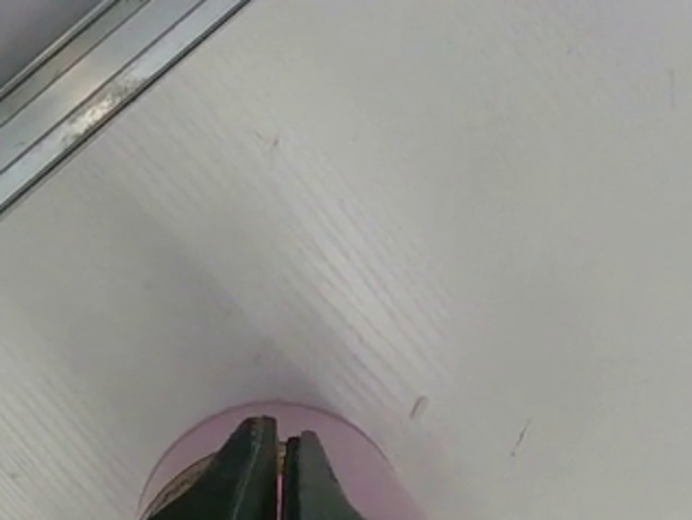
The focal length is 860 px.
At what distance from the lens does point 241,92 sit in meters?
0.327

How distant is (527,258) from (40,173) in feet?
0.621

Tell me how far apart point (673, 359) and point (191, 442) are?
19.8cm

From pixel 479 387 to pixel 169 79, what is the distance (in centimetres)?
16.8

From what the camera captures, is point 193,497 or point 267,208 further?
point 267,208

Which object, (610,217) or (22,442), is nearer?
(22,442)

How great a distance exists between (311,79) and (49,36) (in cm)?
9.8

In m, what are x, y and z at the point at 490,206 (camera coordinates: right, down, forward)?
(0.056, -0.020, 0.340)

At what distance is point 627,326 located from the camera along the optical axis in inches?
13.79

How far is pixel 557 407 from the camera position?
346mm

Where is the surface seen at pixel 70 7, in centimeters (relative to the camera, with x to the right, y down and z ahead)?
(-10.2, -9.3, 32.3)

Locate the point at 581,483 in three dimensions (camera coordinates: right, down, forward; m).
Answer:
(0.096, 0.092, 0.347)

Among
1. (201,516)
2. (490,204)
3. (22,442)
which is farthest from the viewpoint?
(490,204)

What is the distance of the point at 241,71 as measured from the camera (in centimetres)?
32.7

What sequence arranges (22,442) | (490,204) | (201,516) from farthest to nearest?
1. (490,204)
2. (22,442)
3. (201,516)

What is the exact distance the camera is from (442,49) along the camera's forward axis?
1.106ft

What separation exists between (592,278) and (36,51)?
0.758 feet

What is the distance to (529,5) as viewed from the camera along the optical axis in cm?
34.2

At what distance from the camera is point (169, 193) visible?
0.323 metres

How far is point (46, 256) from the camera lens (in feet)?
1.042

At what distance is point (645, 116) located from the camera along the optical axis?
1.149ft

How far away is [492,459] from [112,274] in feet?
0.543
